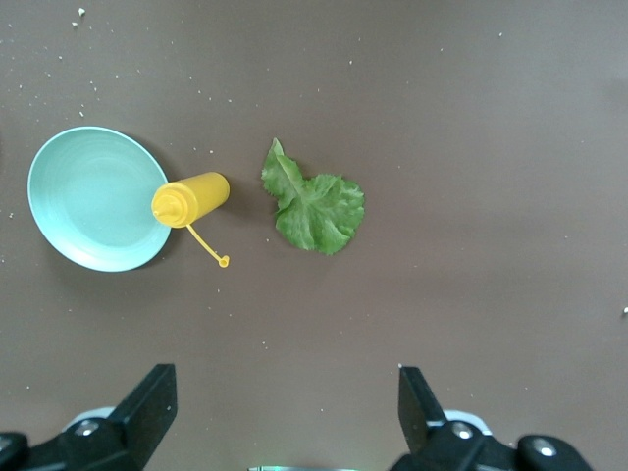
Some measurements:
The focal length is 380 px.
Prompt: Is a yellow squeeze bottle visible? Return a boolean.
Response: true

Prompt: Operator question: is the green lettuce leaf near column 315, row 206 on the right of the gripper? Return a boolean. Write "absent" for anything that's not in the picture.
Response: true

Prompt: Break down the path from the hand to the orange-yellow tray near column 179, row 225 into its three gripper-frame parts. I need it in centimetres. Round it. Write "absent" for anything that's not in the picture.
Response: absent

